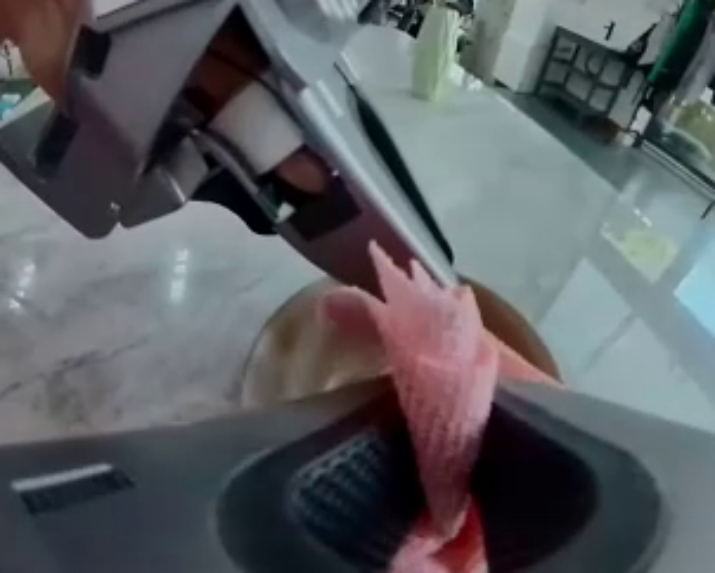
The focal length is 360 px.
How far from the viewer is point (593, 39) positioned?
2141 millimetres

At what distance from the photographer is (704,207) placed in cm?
168.4

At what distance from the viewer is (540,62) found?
8.813 ft

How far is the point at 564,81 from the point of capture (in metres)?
2.59

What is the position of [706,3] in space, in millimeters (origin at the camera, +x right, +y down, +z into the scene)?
(2164, -1723, 1064)

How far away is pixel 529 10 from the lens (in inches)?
94.35

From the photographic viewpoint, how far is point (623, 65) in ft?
6.29

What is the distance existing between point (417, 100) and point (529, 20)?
10.789ft

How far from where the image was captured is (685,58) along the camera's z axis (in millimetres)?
1350

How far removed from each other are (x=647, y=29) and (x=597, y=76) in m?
0.61

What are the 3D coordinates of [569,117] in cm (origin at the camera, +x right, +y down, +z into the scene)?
(183.8, -145.3, 250.2)

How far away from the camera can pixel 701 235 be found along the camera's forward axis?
4.879 feet

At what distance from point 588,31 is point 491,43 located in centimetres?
111.2

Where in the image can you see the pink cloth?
(434,368)
